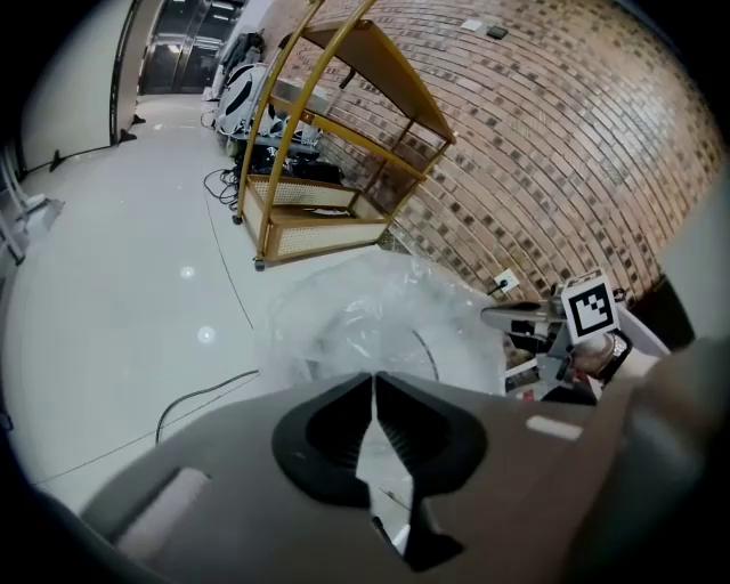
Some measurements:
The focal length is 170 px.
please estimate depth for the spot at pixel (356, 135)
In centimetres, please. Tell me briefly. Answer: Somewhere near 31.7 cm.
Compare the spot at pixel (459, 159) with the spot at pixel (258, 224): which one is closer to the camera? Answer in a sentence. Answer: That's the spot at pixel (258, 224).
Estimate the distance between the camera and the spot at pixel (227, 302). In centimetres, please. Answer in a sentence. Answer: The camera is 38.4 cm from the spot at pixel (227, 302).
